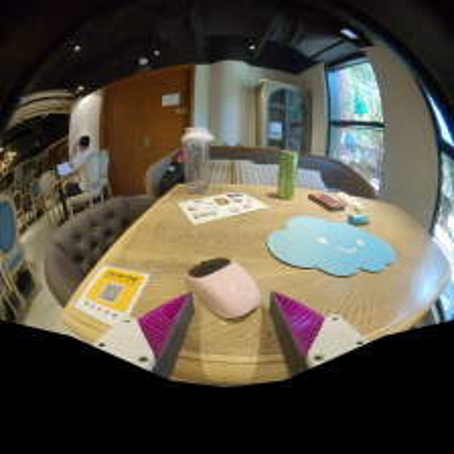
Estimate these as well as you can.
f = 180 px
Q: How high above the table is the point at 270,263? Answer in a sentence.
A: Its height is 0.0 in.
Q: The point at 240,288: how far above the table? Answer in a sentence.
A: Its height is 1.1 in.
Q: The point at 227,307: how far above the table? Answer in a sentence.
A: It's 0.7 in up.
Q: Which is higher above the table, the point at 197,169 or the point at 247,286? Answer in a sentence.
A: It's the point at 197,169.
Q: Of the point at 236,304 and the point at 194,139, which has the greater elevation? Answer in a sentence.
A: It's the point at 194,139.
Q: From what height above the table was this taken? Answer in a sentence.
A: It's 6.9 in up.
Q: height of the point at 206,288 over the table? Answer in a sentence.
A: Its height is 0.9 in.
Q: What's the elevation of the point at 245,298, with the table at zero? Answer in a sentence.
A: It's 0.8 in up.
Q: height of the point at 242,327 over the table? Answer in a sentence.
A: Its height is 0.0 in.
